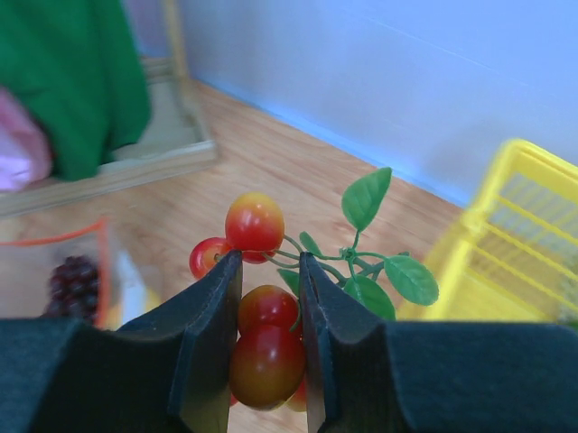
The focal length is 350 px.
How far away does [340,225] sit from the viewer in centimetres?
58.5

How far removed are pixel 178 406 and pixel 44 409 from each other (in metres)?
0.036

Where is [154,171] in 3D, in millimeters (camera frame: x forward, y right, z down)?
(566, -213, -68)

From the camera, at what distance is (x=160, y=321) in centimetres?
7.6

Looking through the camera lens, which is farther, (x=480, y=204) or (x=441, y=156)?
(x=441, y=156)

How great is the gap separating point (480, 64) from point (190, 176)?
46.3 cm

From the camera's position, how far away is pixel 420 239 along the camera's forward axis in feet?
1.937

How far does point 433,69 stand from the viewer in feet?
1.610

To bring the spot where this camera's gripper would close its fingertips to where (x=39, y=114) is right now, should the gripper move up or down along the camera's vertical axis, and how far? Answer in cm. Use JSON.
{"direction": "up", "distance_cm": 12.5}

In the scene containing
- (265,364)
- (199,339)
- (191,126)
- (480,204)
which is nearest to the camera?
(199,339)

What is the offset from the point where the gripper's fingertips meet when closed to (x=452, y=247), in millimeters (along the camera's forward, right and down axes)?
(198, 171, 14)

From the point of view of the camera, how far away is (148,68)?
2.147ft

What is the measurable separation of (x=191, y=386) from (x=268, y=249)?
0.296ft

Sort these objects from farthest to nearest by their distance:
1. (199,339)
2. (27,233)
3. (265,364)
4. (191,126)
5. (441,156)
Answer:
1. (191,126)
2. (441,156)
3. (27,233)
4. (265,364)
5. (199,339)

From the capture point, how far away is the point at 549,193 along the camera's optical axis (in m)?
0.404

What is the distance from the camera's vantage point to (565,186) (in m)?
0.386

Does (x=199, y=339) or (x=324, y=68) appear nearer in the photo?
(x=199, y=339)

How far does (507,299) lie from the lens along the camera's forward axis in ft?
1.791

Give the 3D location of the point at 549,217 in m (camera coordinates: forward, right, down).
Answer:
(0.423, 0.320, 0.004)

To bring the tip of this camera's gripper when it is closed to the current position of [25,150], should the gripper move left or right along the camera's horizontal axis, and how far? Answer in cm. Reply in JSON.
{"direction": "left", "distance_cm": 25.1}

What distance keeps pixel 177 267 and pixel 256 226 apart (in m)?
0.414

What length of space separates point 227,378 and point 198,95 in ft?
2.196

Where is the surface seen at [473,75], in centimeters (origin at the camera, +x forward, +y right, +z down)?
(47.2, 25.4, -18.9)

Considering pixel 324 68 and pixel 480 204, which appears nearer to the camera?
pixel 480 204

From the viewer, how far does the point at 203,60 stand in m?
0.681

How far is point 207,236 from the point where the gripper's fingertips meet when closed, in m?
0.418

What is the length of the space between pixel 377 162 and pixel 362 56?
20.2 cm
